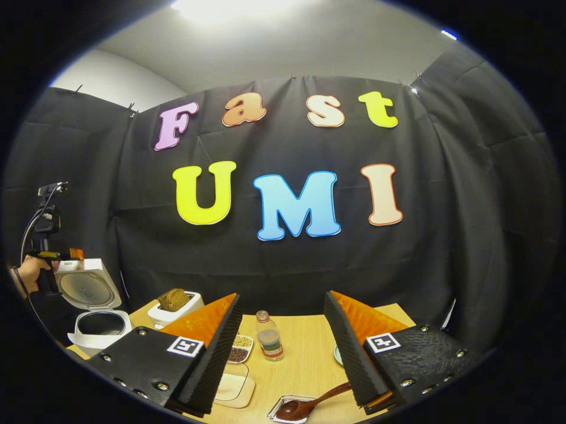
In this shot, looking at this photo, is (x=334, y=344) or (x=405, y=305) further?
(x=405, y=305)

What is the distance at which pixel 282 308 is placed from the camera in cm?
73.2

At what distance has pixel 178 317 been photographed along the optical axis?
394 mm

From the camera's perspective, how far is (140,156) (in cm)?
81.8

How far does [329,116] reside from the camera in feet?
2.575

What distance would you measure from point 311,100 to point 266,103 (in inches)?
9.06

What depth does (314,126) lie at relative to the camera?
785mm

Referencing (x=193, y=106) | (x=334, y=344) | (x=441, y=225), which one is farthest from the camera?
(x=193, y=106)

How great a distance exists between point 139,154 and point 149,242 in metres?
0.577

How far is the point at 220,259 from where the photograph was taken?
76.9 cm

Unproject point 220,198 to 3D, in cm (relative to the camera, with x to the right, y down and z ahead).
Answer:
(-27.1, -6.6, 78.8)

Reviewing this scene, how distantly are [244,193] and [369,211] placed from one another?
52.8 centimetres

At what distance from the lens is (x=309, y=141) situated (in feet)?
2.565

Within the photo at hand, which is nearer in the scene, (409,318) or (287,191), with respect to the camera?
(409,318)

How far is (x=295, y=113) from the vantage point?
80.0 cm

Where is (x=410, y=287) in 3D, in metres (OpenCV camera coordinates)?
(0.587, 0.388, 0.666)

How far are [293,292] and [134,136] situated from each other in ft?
4.445
